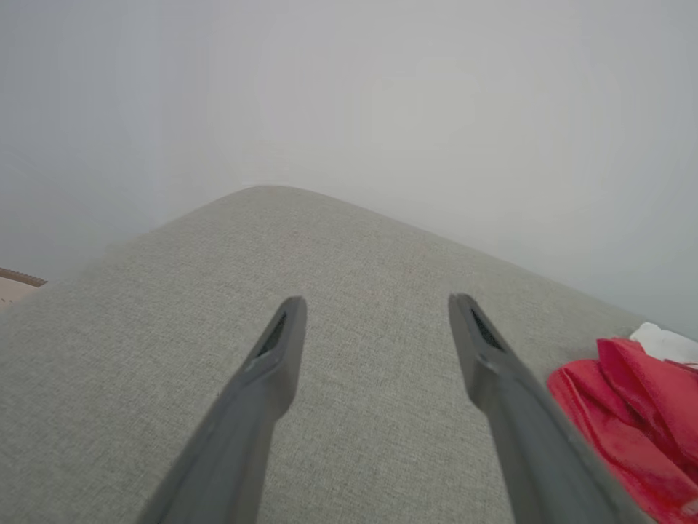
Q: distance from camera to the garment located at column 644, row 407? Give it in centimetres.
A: about 22.0 centimetres
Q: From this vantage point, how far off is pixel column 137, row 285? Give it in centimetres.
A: about 28.5 centimetres
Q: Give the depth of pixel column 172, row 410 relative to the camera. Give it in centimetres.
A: about 21.2 centimetres
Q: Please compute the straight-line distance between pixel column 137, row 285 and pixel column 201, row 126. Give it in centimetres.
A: about 46.9 centimetres
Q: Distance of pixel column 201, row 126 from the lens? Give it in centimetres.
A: about 65.9 centimetres
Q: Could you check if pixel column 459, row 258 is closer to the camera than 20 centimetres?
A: no
